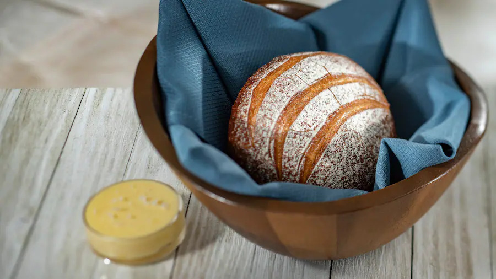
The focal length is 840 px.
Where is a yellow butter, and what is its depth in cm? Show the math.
Position in the image: (134, 221)
Edges: (86, 226), (183, 216)
Span in the image = √((183 - 86)² + (226 - 216)²) = 98 px
Real span ≈ 7.1 cm
Distance = focal length · real span / span in the image = 840 · 7.1 / 98 = 60.9 cm
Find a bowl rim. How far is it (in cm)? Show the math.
Position in the image: (298, 208)
Edges: (147, 133), (458, 164)
Span in the image = √((458 - 147)² + (164 - 133)²) = 313 px
Real span ≈ 22.0 cm
Distance = focal length · real span / span in the image = 840 · 22.0 / 313 = 59.0 cm
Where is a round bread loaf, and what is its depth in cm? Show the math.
Position in the image: (311, 123)
Edges: (230, 121), (393, 123)
Span in the image = √((393 - 230)² + (123 - 121)²) = 163 px
Real span ≈ 12.5 cm
Distance = focal length · real span / span in the image = 840 · 12.5 / 163 = 64.4 cm
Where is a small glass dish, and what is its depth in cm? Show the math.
Position in the image: (140, 243)
Edges: (87, 236), (185, 227)
Span in the image = √((185 - 87)² + (236 - 227)²) = 98 px
Real span ≈ 7.1 cm
Distance = focal length · real span / span in the image = 840 · 7.1 / 98 = 60.9 cm
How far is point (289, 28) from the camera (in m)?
0.730
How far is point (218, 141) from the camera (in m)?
0.657
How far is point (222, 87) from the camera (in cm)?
68.0
